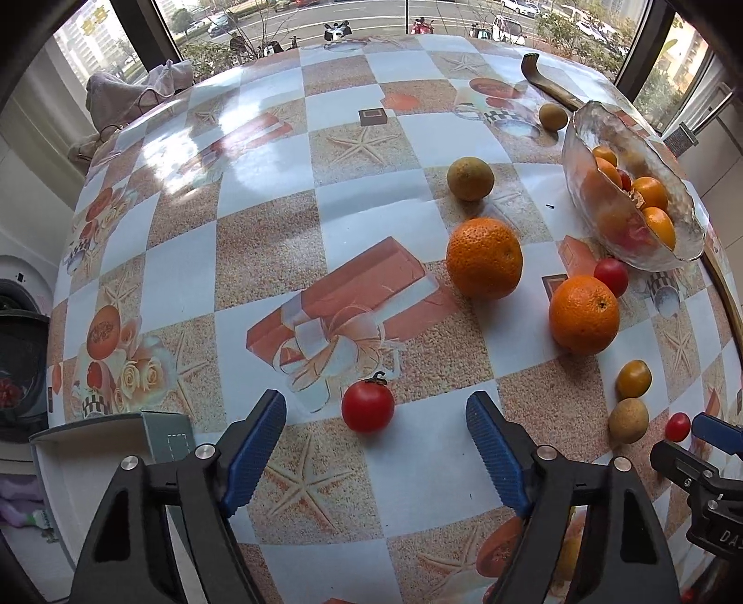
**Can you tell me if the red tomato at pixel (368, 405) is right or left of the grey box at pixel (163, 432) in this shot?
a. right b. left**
a

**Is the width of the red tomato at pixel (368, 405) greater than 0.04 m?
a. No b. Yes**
a

